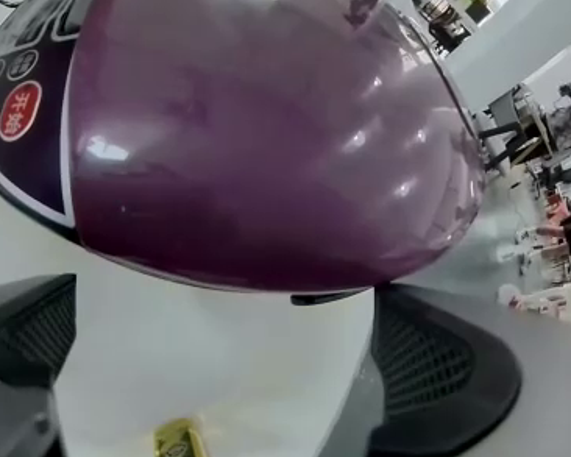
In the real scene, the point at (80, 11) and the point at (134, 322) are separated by 28 cm, point to point.
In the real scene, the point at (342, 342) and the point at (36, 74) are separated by 41 cm, point to point.
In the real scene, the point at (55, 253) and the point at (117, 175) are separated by 24 cm, point to point.
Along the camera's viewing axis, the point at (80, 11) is 5 cm out.
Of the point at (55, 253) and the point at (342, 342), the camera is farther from the point at (342, 342).
